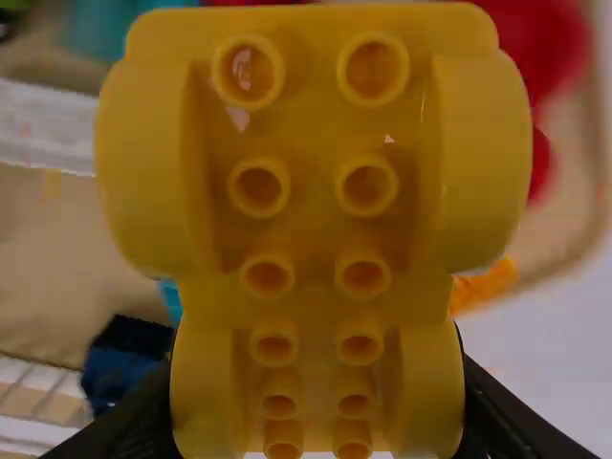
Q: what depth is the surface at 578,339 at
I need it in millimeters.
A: Its depth is about 231 mm.
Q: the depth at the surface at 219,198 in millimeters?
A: Approximately 63 mm.
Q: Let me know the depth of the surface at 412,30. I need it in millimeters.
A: 56 mm.
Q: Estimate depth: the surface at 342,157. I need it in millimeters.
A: It's 60 mm away.
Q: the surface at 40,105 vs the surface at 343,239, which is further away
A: I'd go with the surface at 40,105.
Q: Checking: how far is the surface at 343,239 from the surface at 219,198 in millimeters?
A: About 22 mm.
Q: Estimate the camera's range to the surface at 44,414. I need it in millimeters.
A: Close to 171 mm.
